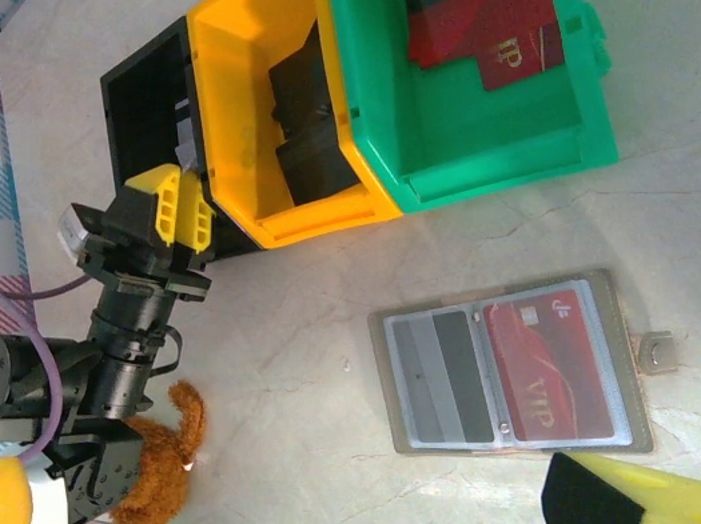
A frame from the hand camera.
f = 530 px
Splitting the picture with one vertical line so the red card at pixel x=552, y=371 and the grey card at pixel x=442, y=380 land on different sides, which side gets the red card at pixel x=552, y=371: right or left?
Right.
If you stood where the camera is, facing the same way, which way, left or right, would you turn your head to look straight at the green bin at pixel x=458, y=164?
Right.
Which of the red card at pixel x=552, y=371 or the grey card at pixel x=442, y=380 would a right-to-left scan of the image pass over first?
The red card.
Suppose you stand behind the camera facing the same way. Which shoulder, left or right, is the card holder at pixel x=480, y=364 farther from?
Left.
